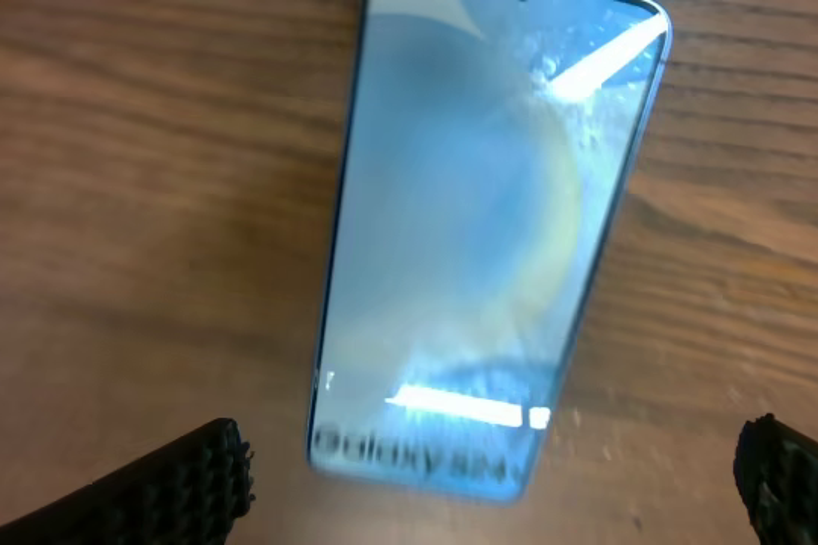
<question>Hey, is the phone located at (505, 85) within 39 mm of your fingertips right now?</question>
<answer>no</answer>
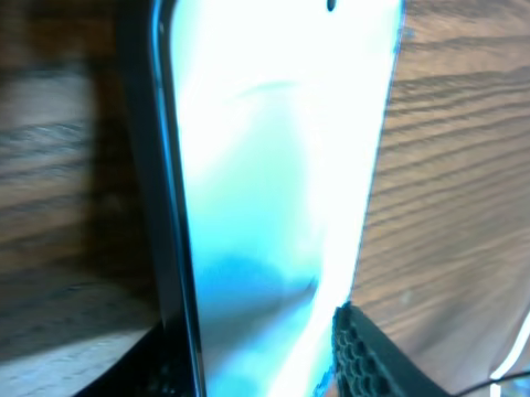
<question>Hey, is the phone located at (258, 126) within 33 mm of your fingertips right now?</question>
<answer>no</answer>
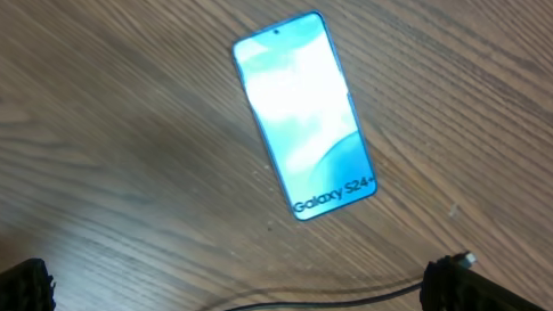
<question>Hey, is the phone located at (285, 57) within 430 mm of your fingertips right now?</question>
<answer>yes</answer>
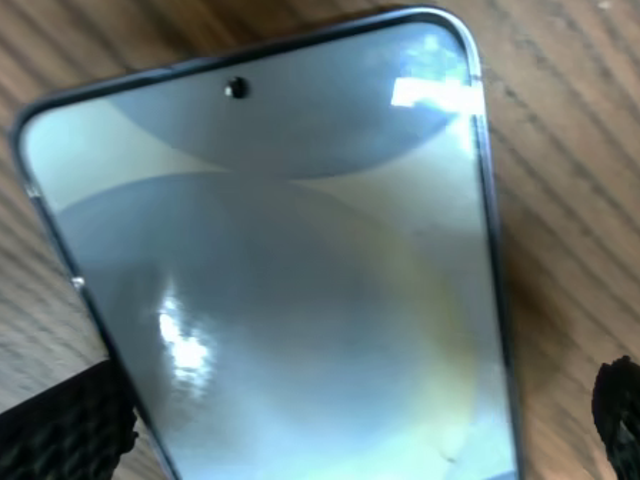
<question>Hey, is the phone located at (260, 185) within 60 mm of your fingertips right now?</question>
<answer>yes</answer>
